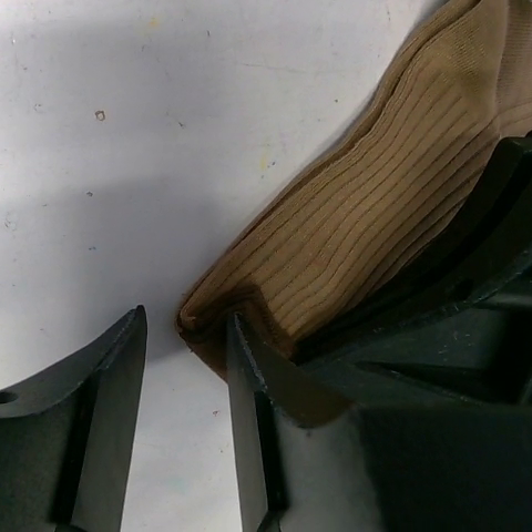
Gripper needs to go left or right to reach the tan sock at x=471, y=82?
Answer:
Should be right.
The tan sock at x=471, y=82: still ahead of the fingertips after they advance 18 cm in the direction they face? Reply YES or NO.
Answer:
NO.
